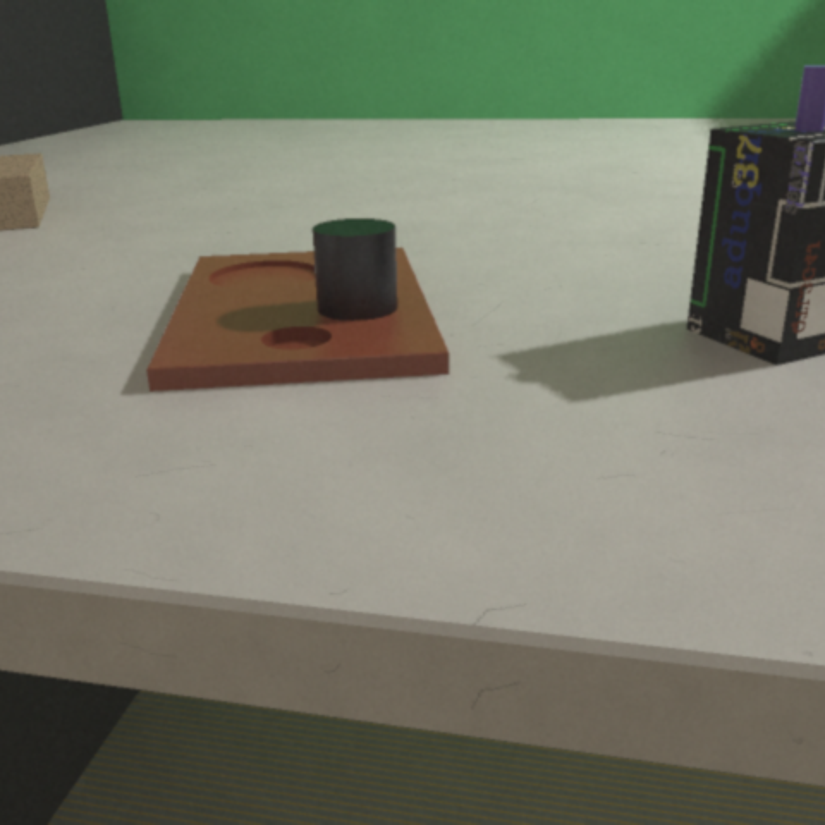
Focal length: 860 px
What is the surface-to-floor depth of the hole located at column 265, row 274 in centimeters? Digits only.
0.3
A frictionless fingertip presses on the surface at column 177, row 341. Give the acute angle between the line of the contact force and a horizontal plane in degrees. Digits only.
90
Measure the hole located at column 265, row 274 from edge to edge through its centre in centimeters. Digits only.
5.2
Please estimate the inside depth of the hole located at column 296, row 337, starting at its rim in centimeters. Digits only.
0.6
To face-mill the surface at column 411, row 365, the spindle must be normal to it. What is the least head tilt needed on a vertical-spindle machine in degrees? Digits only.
90
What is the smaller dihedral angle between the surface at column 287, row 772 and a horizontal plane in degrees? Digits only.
0
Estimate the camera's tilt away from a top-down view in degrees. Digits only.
66
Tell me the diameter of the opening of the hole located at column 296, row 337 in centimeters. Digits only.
2.6
